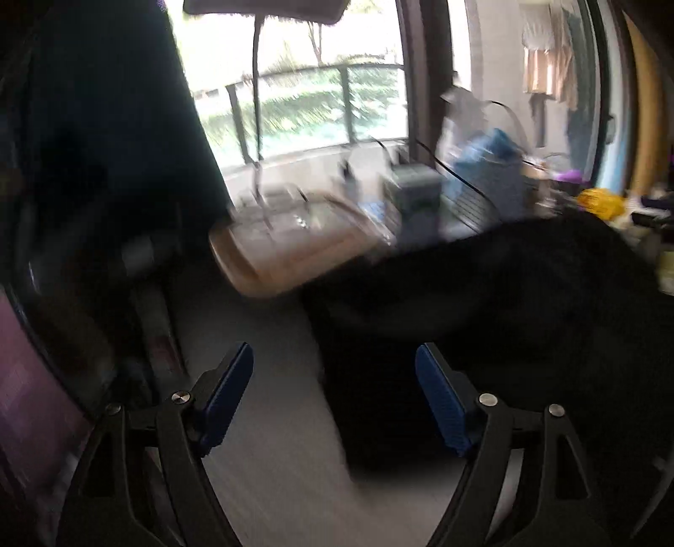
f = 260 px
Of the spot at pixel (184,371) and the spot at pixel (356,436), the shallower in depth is the spot at pixel (356,436).
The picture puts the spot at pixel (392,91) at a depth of one hundred fifty-three centimetres.
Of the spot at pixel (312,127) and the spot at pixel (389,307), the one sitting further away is the spot at pixel (312,127).
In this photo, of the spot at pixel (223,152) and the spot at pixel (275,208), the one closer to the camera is the spot at pixel (275,208).
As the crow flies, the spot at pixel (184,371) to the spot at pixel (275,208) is twenty centimetres.
